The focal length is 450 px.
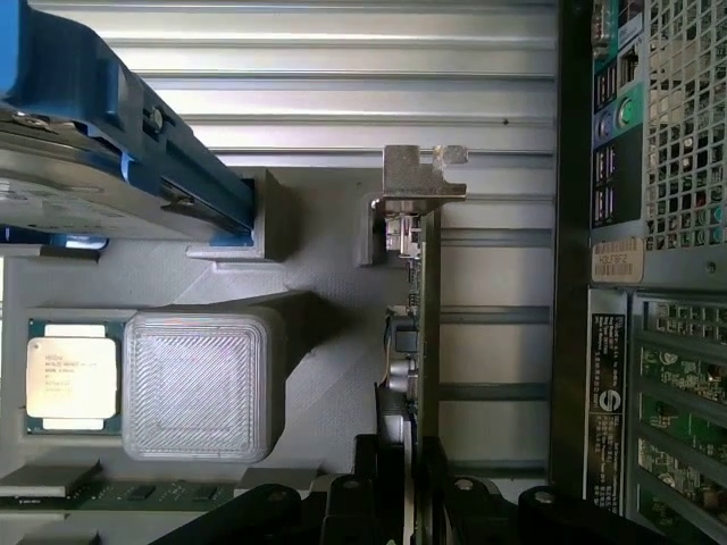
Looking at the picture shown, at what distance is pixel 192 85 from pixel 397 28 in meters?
0.110

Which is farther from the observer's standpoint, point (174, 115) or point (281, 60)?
point (281, 60)

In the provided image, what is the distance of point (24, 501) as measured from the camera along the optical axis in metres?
0.197

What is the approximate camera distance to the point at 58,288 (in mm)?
222

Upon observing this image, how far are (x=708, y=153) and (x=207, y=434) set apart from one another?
0.162m

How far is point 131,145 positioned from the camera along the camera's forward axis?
87 mm

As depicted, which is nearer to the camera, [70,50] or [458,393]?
[70,50]

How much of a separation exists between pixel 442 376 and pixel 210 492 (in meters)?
0.125

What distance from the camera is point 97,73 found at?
0.074 metres

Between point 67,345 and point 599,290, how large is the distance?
250 millimetres

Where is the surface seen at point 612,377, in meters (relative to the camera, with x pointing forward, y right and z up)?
(0.207, 0.117, -0.047)

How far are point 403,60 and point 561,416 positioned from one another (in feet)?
0.631

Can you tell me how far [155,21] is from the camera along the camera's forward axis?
0.231 meters

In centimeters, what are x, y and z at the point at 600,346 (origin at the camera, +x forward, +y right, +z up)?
(20.8, 11.1, -3.2)

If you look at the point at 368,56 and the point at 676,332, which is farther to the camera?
the point at 368,56

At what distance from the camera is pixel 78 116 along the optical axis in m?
0.072

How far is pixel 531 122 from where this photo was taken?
228 mm

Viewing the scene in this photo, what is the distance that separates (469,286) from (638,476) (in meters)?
0.115

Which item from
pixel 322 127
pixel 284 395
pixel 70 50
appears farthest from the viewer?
pixel 322 127

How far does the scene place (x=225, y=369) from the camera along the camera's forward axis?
81 millimetres

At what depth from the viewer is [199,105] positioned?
230 mm

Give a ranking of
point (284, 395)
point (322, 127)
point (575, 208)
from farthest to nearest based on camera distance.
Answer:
point (322, 127) → point (575, 208) → point (284, 395)

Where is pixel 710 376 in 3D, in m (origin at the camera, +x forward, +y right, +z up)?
(0.205, 0.162, -0.046)
